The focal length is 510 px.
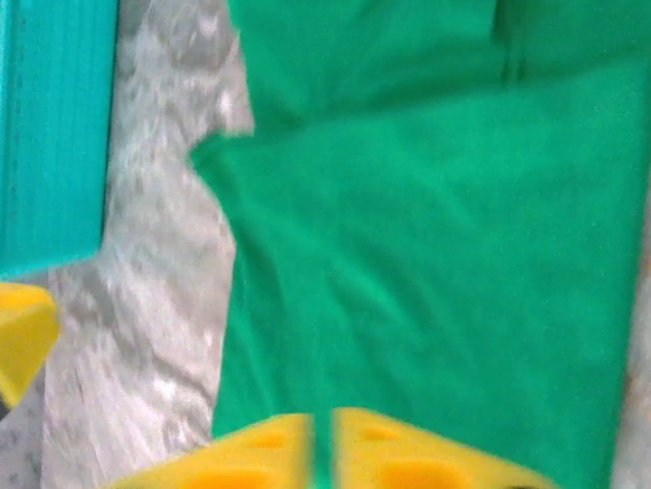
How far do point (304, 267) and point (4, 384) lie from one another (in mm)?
152

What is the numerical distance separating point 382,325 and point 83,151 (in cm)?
35.6

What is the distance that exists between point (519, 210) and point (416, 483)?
159 millimetres

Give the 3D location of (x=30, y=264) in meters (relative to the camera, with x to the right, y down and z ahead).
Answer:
(-0.261, 0.018, 0.442)

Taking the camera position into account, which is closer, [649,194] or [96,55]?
[649,194]

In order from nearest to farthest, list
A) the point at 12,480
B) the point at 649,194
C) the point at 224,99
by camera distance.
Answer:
the point at 649,194
the point at 224,99
the point at 12,480

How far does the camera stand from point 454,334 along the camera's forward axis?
0.23 meters

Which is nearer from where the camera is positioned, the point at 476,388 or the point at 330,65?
the point at 476,388

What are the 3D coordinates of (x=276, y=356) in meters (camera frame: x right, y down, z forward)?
(-0.028, 0.064, 0.289)

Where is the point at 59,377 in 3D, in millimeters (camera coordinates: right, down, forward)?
(-315, 158, 591)

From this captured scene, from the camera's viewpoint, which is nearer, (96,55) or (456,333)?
(456,333)

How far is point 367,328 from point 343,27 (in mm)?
158

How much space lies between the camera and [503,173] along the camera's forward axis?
214 mm

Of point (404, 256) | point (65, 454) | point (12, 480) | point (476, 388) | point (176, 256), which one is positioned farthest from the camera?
point (12, 480)

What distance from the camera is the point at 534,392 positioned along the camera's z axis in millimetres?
202

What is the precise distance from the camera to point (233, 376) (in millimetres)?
316

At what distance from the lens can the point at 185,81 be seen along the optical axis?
1.314 feet

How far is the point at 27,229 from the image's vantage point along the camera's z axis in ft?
1.42

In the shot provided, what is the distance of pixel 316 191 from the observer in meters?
0.27

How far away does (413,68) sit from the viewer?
0.24m

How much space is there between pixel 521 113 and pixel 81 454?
0.56 m

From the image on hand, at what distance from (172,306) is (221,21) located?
223mm

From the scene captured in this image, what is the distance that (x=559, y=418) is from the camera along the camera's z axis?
7.70 inches
